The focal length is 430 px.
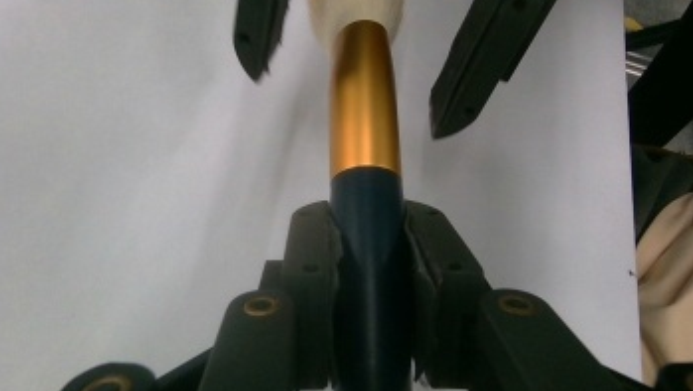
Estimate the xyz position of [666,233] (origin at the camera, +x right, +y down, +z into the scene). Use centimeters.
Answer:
(20.1, 2.4, 28.0)

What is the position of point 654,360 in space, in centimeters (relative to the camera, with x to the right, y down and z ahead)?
(16.1, 8.7, 23.0)

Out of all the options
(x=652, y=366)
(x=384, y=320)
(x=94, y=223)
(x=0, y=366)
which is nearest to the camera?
(x=384, y=320)

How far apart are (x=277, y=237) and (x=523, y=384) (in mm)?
102

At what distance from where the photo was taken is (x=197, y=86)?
0.534 ft

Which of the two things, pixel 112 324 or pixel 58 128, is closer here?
pixel 112 324

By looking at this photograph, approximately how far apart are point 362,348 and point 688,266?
0.261 m

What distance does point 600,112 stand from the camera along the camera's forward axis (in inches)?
7.88

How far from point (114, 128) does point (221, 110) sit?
0.038 m

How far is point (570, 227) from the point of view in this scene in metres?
0.170

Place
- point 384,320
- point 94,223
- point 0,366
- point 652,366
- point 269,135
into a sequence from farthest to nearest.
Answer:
point 652,366, point 269,135, point 94,223, point 0,366, point 384,320

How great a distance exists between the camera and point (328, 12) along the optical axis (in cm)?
11.3

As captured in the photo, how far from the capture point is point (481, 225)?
0.162 metres

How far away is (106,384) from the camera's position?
5.6 centimetres

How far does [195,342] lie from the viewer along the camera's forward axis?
0.409 ft

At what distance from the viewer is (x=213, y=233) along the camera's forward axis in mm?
140

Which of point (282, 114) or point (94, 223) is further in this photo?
point (282, 114)

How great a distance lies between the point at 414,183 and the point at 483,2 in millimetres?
69

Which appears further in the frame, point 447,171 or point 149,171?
point 447,171

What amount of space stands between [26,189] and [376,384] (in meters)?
0.128

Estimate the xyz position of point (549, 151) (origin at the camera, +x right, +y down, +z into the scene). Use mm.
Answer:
(84, -18, 184)

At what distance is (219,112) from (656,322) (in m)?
0.244

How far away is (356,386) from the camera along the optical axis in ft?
0.249
